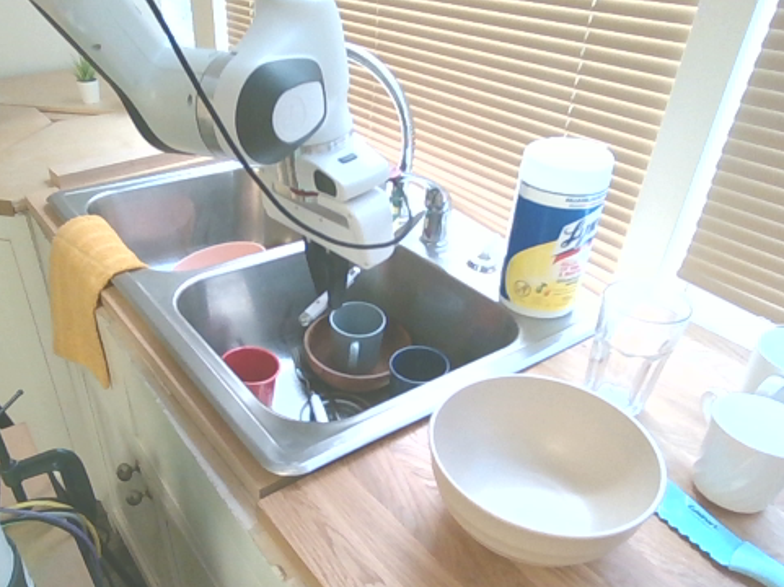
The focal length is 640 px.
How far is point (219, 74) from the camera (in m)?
0.546
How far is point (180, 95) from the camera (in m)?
0.567
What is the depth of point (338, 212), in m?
0.675
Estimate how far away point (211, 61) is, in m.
0.561
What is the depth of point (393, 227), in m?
0.663
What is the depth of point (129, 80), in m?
0.562
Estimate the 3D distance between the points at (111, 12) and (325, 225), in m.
0.291
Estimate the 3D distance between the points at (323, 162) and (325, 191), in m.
0.028
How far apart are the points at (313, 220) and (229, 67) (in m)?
0.211
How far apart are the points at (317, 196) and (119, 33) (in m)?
0.245
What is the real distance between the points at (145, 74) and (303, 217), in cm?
23.3
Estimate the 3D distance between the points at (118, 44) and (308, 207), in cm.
25.9
